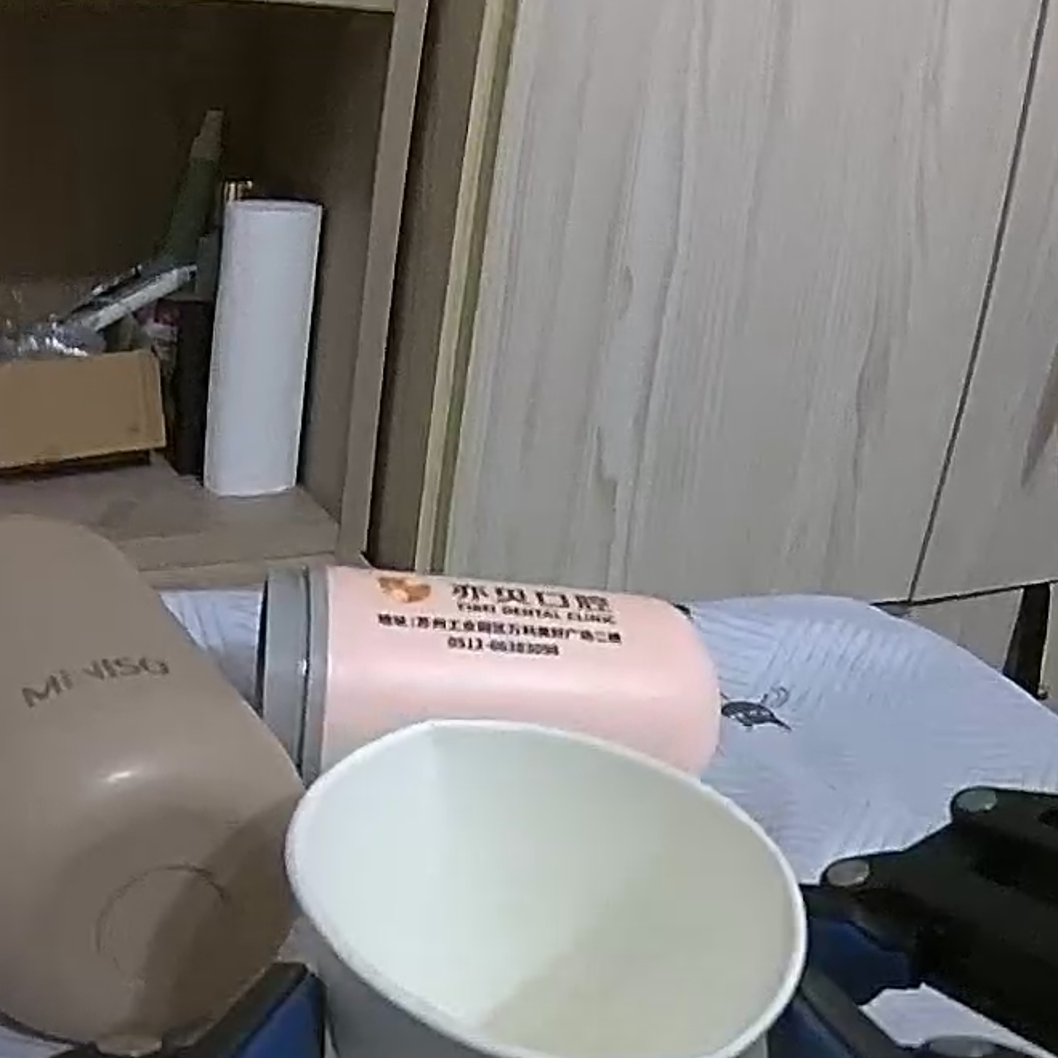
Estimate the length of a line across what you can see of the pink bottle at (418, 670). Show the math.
Actual size ≈ 11.4 cm
Opposite edges: (260, 673), (712, 667)
Size in the image = sqrt((712 - 260)^2 + (673 - 667)^2) = 452 px
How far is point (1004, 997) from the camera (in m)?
0.161
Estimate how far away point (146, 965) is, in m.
0.211
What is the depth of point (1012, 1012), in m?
0.160
